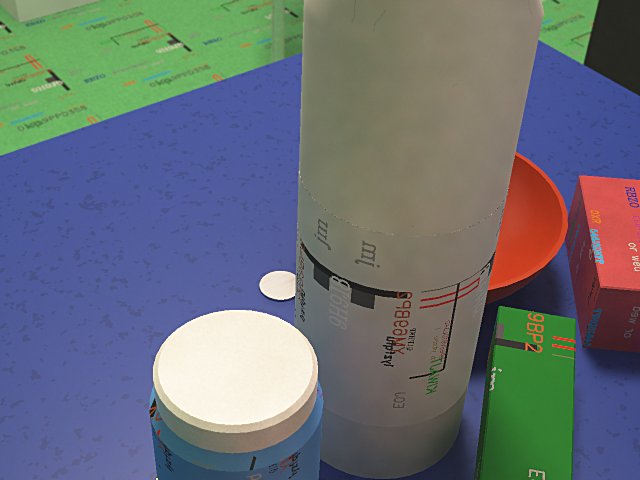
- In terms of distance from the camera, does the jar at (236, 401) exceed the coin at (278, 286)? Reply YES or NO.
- NO
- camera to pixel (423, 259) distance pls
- Roughly 38 centimeters
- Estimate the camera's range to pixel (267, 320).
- Roughly 37 centimeters
